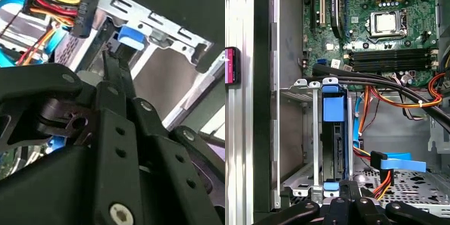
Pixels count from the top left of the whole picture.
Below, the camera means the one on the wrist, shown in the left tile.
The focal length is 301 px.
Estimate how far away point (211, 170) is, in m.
0.108
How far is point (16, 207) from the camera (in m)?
0.063
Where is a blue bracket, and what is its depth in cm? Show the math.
Location: (128, 38)
Edges: (118, 31), (144, 43)
Size in the image = sqrt((144 - 118)^2 + (43 - 31)^2) = 29 px
True size: about 1.8 cm
Depth = focal length * true size / size in the image = 301 * 1.8 / 29 = 18.7 cm
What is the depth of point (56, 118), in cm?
11.1
